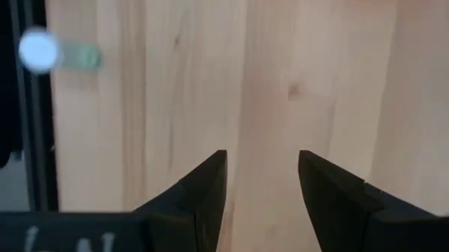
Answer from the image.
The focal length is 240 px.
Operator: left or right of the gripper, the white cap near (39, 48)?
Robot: left
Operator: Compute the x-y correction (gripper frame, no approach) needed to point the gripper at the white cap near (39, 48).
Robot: Left 14.9 centimetres and up 4.3 centimetres
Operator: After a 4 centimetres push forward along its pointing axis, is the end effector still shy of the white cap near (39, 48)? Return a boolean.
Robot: True
